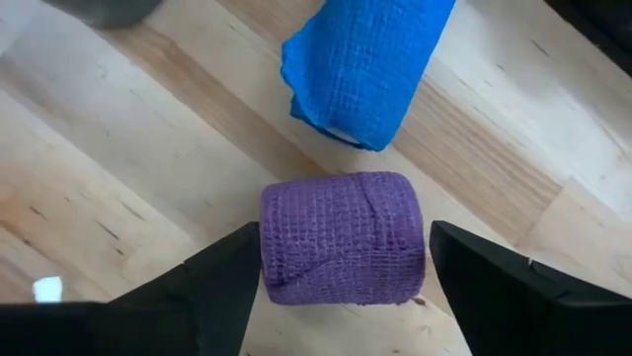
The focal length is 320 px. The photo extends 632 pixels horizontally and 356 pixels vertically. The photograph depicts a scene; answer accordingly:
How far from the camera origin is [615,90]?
0.489 feet

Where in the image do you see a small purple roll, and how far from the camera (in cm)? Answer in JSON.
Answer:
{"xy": [342, 237], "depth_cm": 9.8}

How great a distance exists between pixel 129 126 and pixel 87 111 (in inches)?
0.76

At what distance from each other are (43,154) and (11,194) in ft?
0.072

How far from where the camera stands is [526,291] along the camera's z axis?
0.064 metres

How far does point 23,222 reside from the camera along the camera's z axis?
0.451 ft

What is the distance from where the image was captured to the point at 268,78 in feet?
0.464

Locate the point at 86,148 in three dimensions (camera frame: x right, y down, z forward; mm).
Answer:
(-103, -13, 138)

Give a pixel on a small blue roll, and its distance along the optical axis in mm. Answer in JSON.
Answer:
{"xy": [366, 64], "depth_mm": 104}

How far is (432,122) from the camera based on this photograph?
14.6 centimetres

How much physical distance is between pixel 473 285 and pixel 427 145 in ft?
0.252

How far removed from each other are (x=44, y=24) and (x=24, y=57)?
1.7 centimetres

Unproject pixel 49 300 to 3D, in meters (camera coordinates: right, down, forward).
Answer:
(-0.115, 0.050, 0.133)

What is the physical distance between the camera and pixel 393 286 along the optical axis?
102 millimetres

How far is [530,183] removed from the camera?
14.8 cm

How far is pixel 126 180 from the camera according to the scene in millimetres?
139
